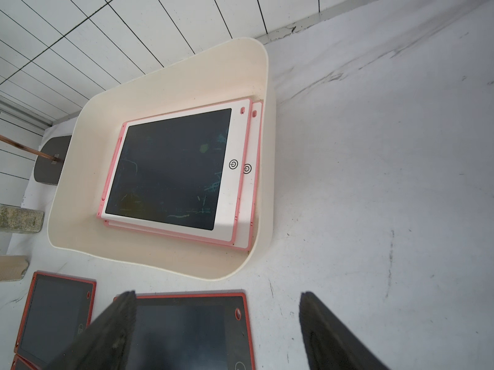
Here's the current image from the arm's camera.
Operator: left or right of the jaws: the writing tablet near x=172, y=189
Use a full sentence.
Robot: Relative to the end effector, the writing tablet near x=172, y=189 falls on the left.
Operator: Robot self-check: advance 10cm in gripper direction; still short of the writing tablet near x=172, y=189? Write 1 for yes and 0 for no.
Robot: 1
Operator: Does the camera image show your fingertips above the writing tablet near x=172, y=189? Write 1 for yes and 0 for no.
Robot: 0.
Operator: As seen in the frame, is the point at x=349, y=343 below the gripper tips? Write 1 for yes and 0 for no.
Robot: 1.
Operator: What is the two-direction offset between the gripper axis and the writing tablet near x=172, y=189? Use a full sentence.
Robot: To line the gripper up with the writing tablet near x=172, y=189 in its own frame, it should move 6.9cm left and 5.8cm down.
